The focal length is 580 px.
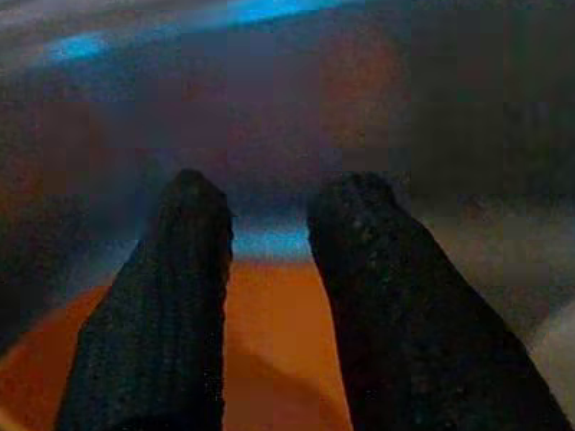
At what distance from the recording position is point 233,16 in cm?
30.1

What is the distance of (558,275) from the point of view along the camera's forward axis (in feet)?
1.101

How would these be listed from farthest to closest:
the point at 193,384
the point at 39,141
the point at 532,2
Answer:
the point at 39,141, the point at 532,2, the point at 193,384

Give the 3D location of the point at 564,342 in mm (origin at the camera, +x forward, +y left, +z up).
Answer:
(276, -123, -56)

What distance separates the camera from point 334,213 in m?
0.093

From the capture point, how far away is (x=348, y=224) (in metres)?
0.086

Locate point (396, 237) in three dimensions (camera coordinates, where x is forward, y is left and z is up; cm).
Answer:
(8.0, -1.5, -0.3)

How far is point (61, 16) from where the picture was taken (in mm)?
337

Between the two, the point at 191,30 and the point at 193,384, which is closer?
the point at 193,384

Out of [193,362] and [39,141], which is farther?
[39,141]

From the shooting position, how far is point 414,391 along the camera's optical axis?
0.210ft

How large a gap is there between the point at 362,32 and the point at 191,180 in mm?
228

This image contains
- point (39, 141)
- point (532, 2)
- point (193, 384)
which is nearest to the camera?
point (193, 384)

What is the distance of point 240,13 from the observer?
0.301m

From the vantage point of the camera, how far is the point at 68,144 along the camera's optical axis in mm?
325

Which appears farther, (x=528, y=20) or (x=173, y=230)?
(x=528, y=20)

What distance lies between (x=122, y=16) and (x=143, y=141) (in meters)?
0.074

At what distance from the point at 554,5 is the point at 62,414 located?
11.27 inches

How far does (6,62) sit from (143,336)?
30.2 centimetres

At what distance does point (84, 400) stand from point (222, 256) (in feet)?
0.089

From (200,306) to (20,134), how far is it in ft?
0.940

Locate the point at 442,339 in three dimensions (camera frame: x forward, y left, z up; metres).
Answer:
(0.066, -0.017, -0.013)

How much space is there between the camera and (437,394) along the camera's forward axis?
63mm
